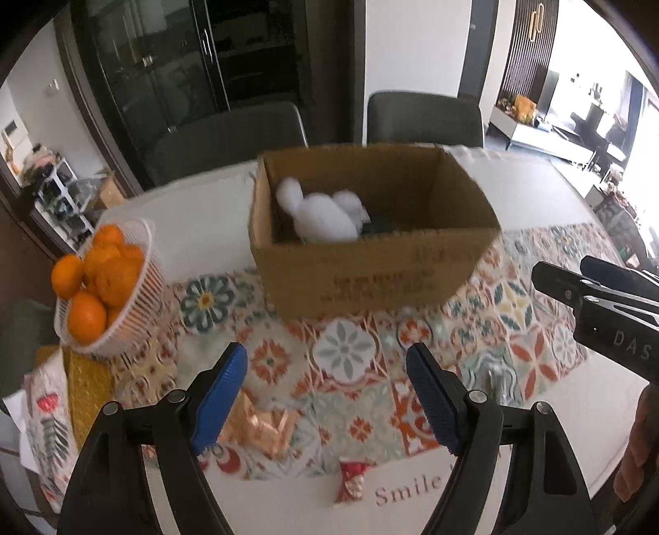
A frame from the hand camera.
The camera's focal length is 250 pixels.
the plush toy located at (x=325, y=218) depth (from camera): 26.8 cm
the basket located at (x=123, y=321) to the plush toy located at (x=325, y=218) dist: 30.2 cm
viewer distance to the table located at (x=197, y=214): 44.0 cm
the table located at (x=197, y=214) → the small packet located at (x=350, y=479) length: 49.8 cm
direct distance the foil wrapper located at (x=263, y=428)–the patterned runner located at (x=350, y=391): 10.9 cm
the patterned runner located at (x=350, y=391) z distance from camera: 27.7 cm
